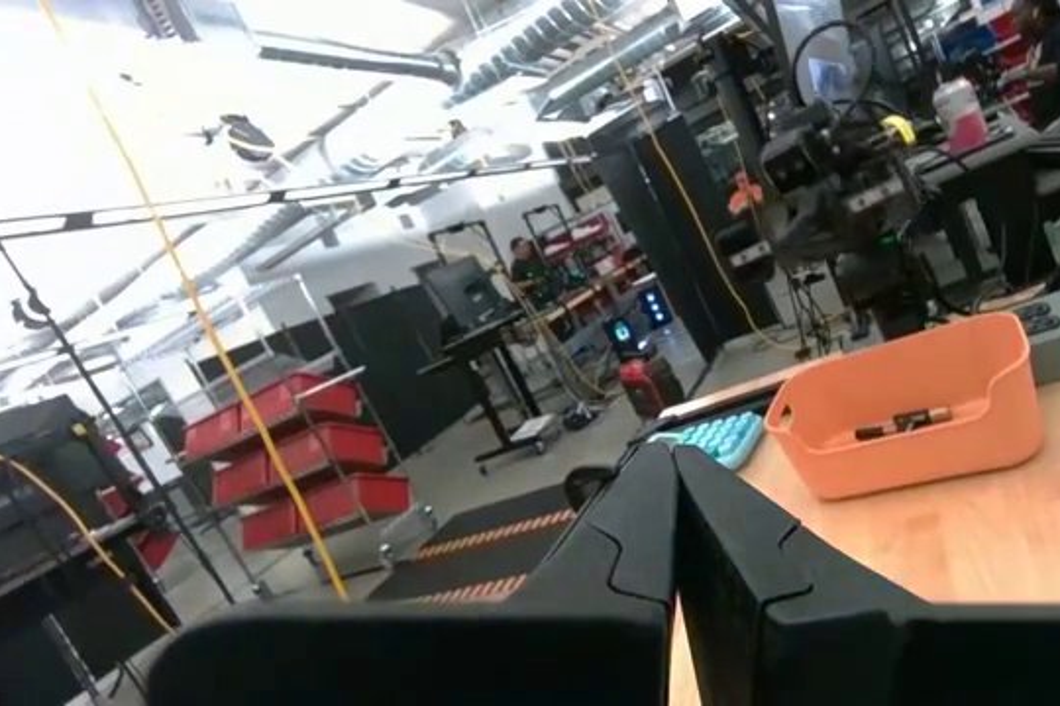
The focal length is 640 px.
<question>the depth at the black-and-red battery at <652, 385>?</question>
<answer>About 3.524 meters.</answer>
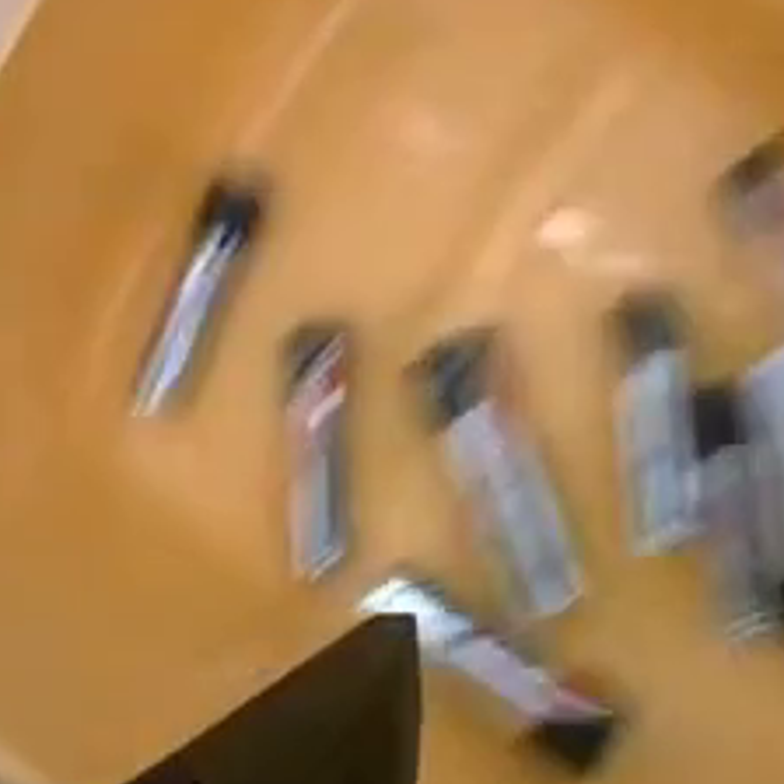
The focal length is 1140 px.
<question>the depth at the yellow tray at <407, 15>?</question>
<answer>About 0.198 meters.</answer>
